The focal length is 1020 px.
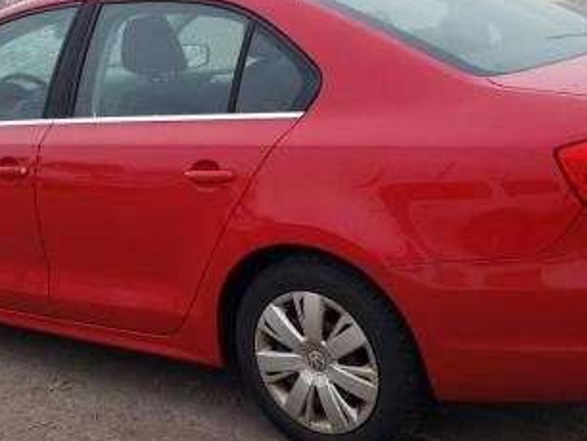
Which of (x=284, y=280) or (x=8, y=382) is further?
(x=8, y=382)

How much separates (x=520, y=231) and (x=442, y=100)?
45 cm

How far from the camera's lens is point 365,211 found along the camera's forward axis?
2953 mm

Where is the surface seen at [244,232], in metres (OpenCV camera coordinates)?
(-0.15, 0.04, 3.21)

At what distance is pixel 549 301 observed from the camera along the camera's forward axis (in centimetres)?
272

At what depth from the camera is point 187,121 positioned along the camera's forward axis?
11.3ft

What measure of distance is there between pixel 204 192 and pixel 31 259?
1.00 m

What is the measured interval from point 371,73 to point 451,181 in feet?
1.50

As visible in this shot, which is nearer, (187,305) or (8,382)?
(187,305)

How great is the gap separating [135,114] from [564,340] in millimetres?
1693

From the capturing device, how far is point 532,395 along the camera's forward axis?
2896 millimetres

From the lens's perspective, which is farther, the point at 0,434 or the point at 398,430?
the point at 0,434

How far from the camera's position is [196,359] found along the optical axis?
3584 millimetres

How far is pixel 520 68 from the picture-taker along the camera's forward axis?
3.05 meters

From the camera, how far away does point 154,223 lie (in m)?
3.47

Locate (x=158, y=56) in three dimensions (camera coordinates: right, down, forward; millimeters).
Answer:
(-479, -581, 3628)

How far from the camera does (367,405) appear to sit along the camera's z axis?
316 cm

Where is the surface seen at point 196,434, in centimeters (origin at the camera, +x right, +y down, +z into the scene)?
(-35, 76, 363)

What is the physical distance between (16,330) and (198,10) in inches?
79.2

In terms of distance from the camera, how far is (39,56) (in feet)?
13.0

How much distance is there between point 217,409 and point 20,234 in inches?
40.2
